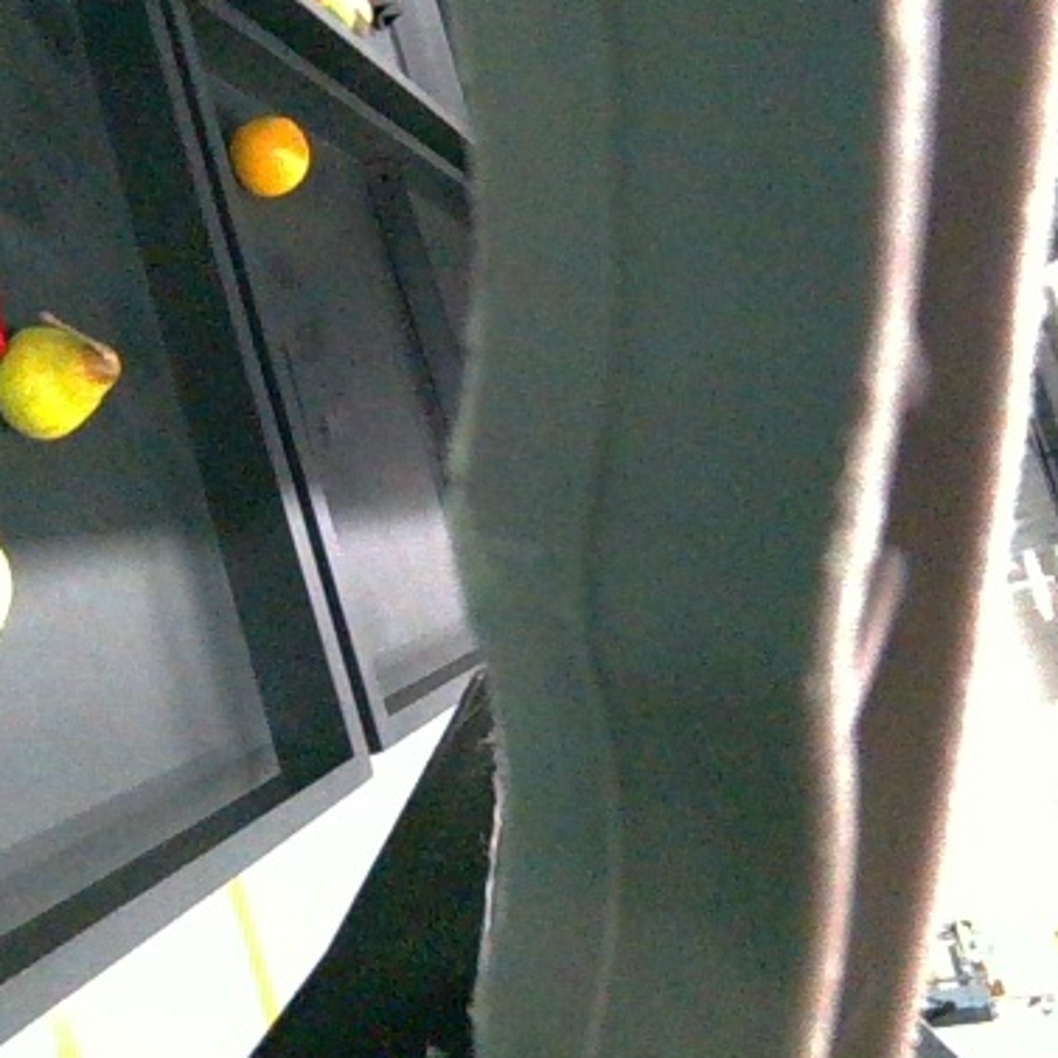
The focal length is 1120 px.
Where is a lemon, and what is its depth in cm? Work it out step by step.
Position in the image: (51, 380)
Edges: (22, 433), (78, 332)
Span in the image = sqrt((78 - 22)^2 + (433 - 332)^2) = 115 px
True span ≈ 7.1 cm
Depth = focal length * true span / span in the image = 1120 * 7.1 / 115 = 69.1 cm
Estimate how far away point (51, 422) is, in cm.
69.2
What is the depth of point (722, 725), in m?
0.062
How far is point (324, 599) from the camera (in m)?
0.898
